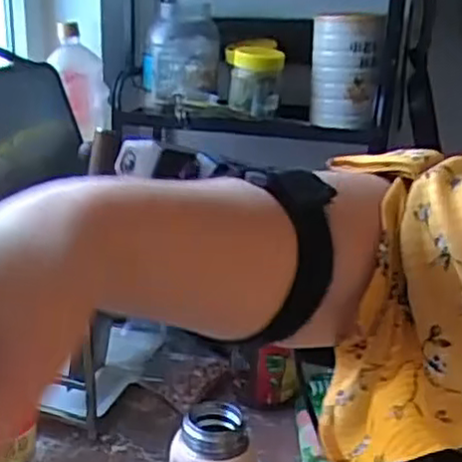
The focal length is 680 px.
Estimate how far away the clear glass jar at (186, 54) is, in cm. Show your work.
Opposite edges: (182, 3), (182, 103)
Real size ≈ 14.7 cm
Apparent size = 103 − 3 = 100 px
Depth = focal length × real size ÷ apparent size = 680 × 14.7 ÷ 100 = 100.0 cm
